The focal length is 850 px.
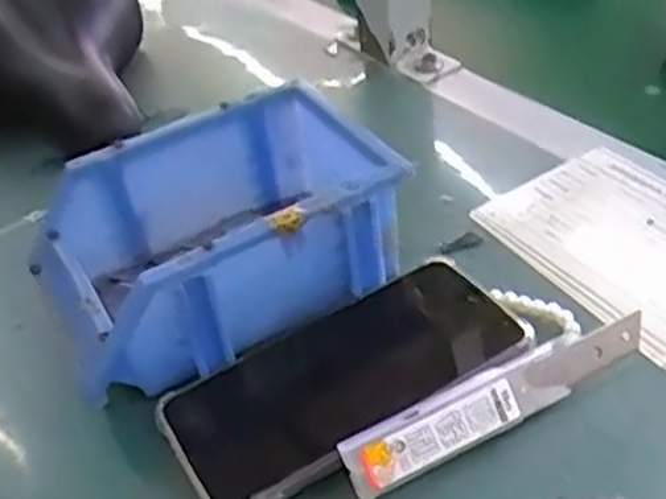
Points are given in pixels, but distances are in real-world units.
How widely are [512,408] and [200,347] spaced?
14.5 cm

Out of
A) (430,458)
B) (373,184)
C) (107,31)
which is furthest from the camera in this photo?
(107,31)

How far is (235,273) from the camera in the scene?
1.270 ft

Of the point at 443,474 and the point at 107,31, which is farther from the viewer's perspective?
the point at 107,31

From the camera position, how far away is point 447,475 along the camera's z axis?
1.188ft

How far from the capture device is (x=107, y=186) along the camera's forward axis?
45.3cm

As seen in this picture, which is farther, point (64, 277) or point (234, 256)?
point (64, 277)

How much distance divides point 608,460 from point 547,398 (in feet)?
0.118

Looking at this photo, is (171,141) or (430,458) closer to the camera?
(430,458)

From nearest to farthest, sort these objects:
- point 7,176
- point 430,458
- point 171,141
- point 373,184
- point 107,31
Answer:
point 430,458 → point 373,184 → point 171,141 → point 7,176 → point 107,31

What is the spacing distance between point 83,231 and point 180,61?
1.330 feet

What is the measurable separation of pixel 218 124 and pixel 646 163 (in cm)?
25.8

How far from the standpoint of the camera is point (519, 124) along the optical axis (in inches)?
26.75

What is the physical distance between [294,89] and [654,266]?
219 mm

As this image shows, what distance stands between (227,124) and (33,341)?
16.1 centimetres

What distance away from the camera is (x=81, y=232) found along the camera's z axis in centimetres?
45.6

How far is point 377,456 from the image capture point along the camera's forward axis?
35.3 cm

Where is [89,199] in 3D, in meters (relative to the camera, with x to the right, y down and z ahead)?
(-0.131, -0.027, 0.452)

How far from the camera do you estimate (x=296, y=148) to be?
1.689ft

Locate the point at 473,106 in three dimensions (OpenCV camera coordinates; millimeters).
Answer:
(110, -112, 669)

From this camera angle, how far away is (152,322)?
38.0 centimetres

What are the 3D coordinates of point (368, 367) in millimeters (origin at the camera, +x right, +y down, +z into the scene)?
(20, 68, 489)

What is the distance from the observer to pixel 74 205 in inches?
17.73
